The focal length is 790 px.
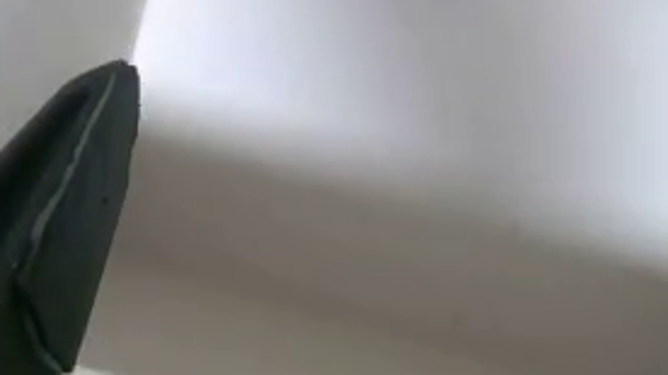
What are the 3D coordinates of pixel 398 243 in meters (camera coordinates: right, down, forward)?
(0.032, 0.026, 0.386)

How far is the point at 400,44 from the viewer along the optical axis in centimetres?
36.6

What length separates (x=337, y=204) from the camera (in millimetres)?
387

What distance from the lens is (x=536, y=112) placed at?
364 millimetres

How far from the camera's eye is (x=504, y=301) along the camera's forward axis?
382mm

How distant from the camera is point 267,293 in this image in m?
0.399

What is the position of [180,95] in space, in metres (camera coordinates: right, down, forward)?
(-0.074, -0.045, 0.387)

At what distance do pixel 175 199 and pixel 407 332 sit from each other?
0.131 meters

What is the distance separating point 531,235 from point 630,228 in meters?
0.047

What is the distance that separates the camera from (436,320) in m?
0.389

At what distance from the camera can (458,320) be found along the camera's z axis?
38.7 centimetres

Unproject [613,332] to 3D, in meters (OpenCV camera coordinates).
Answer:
(0.134, 0.069, 0.376)

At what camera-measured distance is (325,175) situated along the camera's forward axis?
0.385 metres

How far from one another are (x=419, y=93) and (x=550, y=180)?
7.4 cm

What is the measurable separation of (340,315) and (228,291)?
56 millimetres

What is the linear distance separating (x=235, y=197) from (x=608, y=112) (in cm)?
18.3

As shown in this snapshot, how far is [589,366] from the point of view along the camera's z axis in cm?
38.0

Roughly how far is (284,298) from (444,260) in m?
0.081
